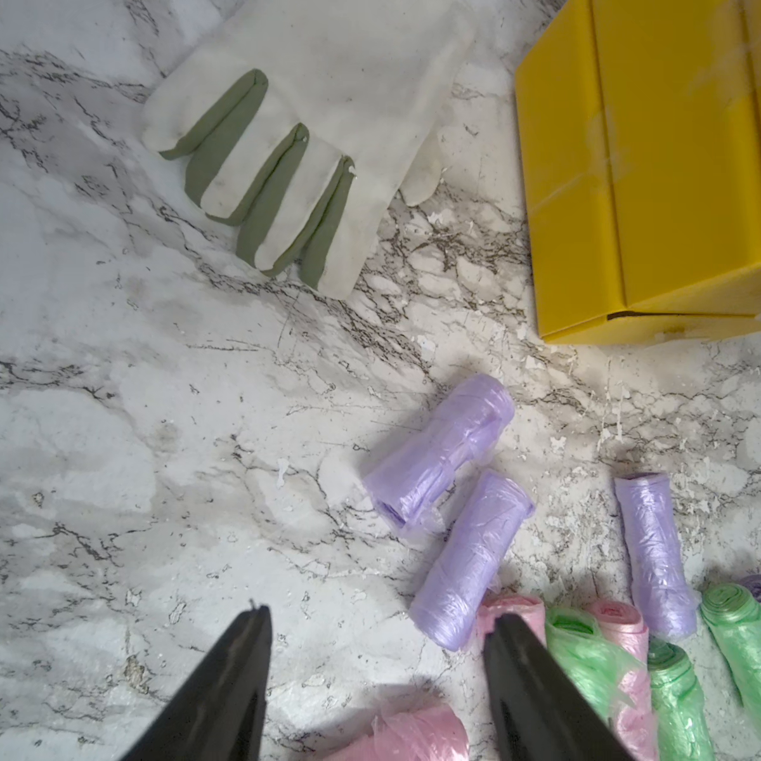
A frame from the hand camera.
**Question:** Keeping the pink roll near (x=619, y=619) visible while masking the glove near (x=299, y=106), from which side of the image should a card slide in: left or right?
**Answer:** left

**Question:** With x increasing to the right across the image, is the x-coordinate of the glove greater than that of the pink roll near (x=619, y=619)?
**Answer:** no

